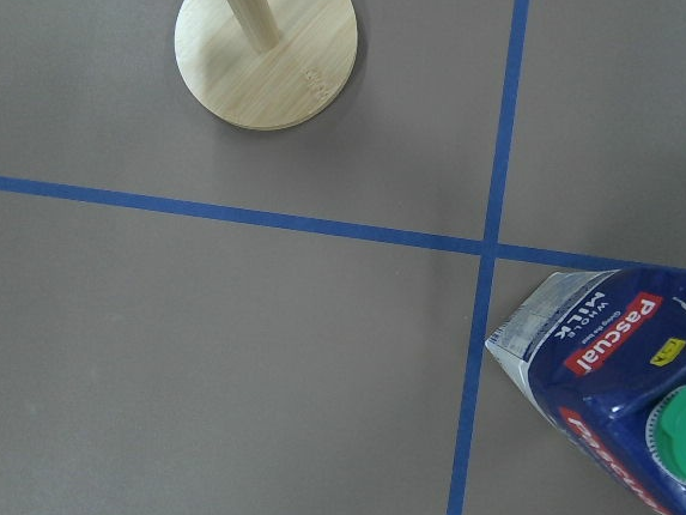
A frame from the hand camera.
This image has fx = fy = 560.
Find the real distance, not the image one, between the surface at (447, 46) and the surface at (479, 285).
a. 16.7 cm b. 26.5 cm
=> a.
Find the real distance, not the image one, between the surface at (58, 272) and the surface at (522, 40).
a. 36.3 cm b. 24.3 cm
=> a.
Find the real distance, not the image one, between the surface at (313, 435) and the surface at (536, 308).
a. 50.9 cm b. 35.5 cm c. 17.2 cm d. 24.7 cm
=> c.
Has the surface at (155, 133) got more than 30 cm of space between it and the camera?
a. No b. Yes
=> b.
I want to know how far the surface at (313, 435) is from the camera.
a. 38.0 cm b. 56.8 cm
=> a.
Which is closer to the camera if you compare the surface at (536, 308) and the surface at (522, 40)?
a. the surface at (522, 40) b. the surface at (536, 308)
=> b.
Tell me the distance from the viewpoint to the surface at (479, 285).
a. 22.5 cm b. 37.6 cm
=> b.
